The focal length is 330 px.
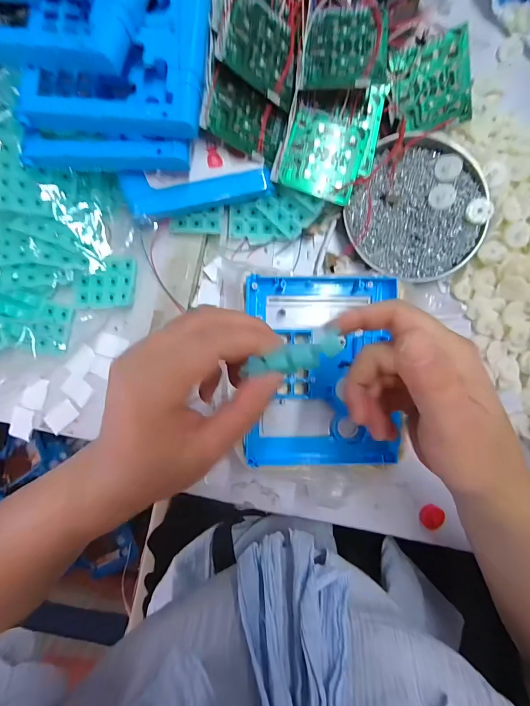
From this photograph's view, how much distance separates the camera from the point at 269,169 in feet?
0.964

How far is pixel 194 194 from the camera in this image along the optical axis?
11.43 inches

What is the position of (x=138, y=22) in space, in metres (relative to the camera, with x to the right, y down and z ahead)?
(-0.091, -0.239, 0.238)

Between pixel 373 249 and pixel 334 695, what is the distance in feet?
1.083

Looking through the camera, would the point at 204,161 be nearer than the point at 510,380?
Yes

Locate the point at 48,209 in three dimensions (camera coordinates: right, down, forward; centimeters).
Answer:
(-18.4, -12.2, 27.9)

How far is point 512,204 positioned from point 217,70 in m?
0.286

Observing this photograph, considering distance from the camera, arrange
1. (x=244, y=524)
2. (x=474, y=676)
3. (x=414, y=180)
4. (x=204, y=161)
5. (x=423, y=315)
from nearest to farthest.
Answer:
(x=423, y=315) → (x=474, y=676) → (x=204, y=161) → (x=414, y=180) → (x=244, y=524)

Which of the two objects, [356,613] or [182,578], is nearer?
[356,613]

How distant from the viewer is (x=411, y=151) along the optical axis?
31.9 cm

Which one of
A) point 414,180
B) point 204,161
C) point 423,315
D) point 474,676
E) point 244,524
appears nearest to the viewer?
point 423,315

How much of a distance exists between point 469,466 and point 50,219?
35.1cm

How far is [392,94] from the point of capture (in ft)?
0.985

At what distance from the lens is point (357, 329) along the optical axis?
7.94 inches

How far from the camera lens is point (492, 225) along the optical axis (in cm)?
30.7

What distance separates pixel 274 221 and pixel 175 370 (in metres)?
0.215

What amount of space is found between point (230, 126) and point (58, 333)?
0.785 feet

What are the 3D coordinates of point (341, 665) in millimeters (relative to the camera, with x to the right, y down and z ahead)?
(44, 181, 190)

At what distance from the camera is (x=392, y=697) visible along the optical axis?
18.2 cm

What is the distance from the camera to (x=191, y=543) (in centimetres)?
36.8

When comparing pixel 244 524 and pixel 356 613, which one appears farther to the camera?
pixel 244 524

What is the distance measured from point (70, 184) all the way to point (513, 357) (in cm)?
44.5

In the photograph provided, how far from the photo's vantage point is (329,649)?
0.196 meters
